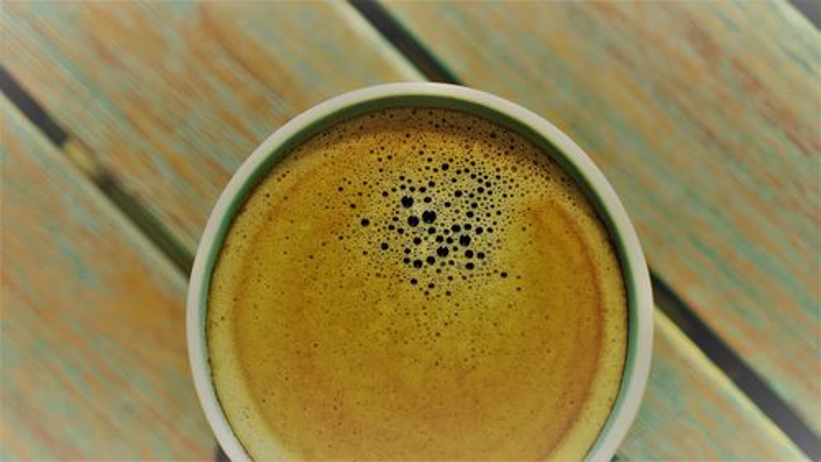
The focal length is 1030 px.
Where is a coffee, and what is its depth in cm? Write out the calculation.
Position in the image: (417, 300)
Endpoints: (210, 296), (624, 300)
Size in the image = √((624 − 210)² + (300 − 296)²) = 414 px
True size ≈ 7.2 cm
Distance from the camera = focal length × true size ÷ size in the image = 1030 × 7.2 ÷ 414 = 17.9 cm
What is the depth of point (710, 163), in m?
0.196
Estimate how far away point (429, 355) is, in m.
0.179
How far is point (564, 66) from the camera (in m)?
0.195
